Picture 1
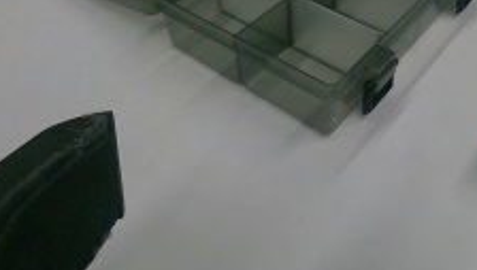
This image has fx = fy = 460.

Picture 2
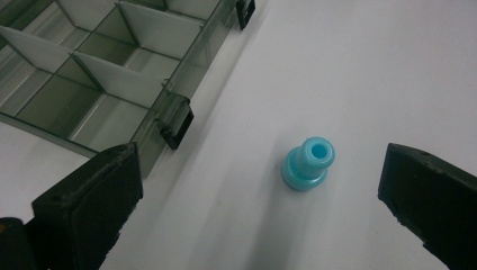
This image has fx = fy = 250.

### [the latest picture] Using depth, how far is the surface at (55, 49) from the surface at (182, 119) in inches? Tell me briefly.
My estimate is 4 in.

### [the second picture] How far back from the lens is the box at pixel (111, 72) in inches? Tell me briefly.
Roughly 6 in from the viewpoint.

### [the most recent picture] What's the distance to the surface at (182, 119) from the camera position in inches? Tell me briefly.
Estimated at 6 in.

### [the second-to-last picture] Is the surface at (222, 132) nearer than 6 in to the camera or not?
No

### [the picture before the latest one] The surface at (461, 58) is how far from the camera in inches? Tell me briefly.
Roughly 11 in.

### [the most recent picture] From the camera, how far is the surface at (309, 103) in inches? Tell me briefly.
7 in or so.

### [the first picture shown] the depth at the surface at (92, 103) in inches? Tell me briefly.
11 in or so.

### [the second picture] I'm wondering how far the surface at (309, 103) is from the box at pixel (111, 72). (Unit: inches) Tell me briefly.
Somewhere around 5 in.

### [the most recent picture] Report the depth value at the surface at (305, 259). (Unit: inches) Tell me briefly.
The depth is 5 in.

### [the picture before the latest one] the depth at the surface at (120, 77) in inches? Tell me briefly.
Roughly 12 in from the viewpoint.

